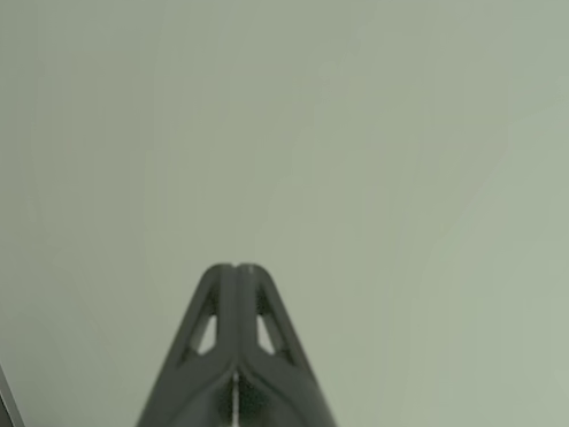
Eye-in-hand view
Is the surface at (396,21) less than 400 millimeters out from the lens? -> no
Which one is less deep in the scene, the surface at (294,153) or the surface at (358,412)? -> the surface at (294,153)
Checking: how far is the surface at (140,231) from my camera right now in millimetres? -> 669 millimeters
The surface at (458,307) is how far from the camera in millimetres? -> 712 millimeters
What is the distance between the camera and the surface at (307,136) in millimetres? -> 607 millimeters
